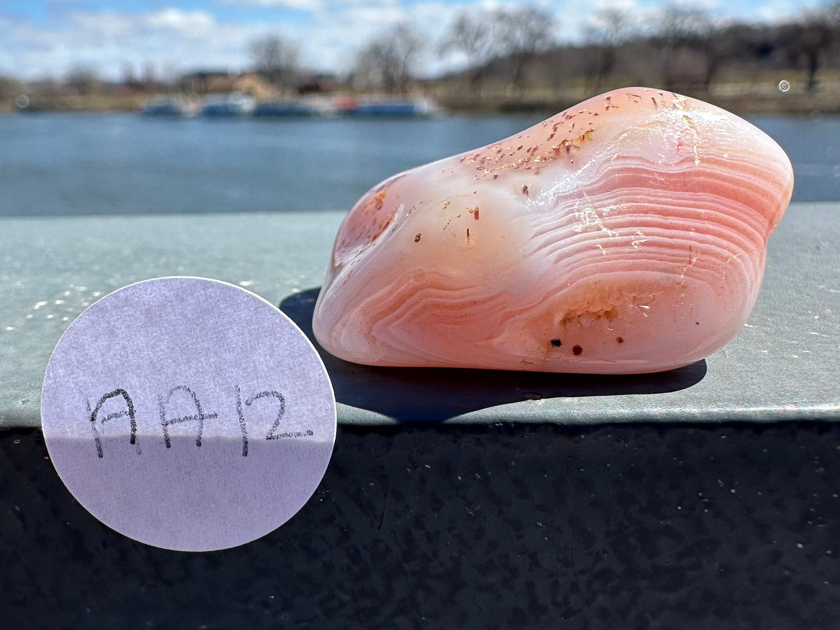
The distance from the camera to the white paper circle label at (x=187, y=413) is 85 millimetres.
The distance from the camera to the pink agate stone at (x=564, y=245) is 90 millimetres.
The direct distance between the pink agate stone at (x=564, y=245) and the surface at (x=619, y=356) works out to 12 millimetres.
